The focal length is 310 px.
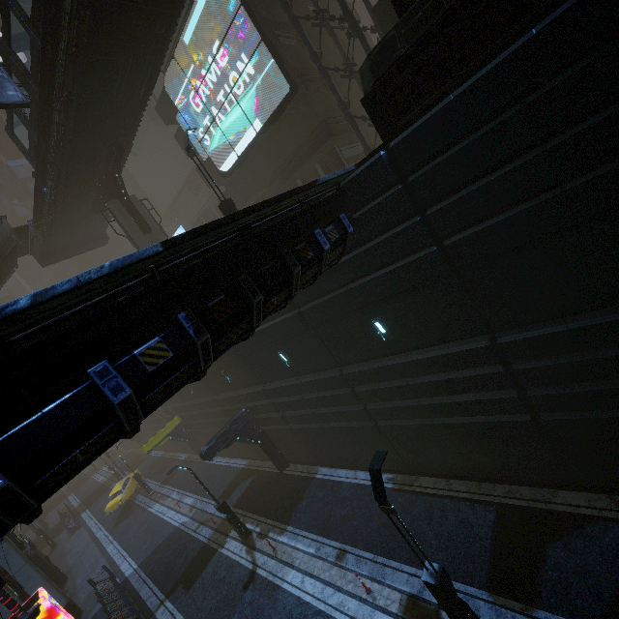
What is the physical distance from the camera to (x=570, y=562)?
8.43 m

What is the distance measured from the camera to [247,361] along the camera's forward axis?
16906 millimetres

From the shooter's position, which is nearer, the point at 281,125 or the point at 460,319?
the point at 460,319

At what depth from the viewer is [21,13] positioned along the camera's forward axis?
1321cm

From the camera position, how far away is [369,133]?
22.7 m

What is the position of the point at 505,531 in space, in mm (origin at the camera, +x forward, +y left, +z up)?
(9938, -6289, -7127)

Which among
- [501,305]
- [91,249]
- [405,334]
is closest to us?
[501,305]

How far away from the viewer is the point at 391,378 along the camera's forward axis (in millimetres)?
11508

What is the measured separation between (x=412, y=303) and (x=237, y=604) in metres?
14.8

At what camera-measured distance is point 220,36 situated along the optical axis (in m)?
19.2

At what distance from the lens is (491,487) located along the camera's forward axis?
11375mm

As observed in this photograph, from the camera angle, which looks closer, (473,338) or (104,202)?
(473,338)

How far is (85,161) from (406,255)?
853 inches

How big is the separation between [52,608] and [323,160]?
31.9m

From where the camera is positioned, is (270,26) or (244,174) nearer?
(270,26)

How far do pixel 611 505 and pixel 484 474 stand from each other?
11.6 feet

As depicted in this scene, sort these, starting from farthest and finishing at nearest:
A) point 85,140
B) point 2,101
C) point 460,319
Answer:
1. point 85,140
2. point 2,101
3. point 460,319

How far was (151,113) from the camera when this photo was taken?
33.4 m

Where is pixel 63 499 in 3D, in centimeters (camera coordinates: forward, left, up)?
(4662, 3708, -2863)

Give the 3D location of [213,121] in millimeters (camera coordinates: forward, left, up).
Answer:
(22641, 7040, 13761)

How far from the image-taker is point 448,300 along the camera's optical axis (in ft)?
29.6

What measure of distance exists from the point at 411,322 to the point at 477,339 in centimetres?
194

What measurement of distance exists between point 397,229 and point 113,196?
74.8 ft
